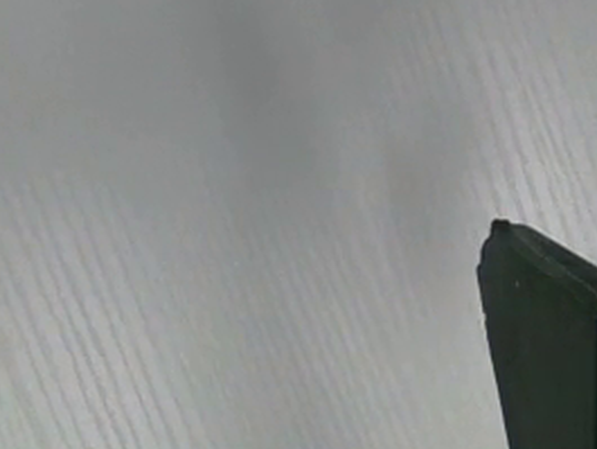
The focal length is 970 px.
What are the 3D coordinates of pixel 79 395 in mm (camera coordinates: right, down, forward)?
(-62, 47, 272)

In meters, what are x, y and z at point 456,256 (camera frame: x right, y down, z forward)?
(0.041, 0.008, 0.260)

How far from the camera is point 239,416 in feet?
0.885

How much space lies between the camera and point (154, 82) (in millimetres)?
258

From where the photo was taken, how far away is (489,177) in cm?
25.6

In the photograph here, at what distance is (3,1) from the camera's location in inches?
10.11

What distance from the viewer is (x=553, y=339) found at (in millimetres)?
118

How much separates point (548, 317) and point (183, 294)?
159 millimetres

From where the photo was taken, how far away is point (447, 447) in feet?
0.877

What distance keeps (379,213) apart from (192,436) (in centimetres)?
8.0

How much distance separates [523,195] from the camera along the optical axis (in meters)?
0.256

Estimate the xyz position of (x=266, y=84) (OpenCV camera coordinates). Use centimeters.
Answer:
(-0.9, -3.7, 25.6)

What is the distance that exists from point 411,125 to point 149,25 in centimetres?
7.5

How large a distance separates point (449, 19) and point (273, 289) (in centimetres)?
8.5

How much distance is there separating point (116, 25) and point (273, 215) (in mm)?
67

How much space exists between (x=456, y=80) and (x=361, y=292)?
0.061 meters

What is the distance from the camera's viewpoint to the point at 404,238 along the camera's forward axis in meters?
0.260

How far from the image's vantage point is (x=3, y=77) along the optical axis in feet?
0.853
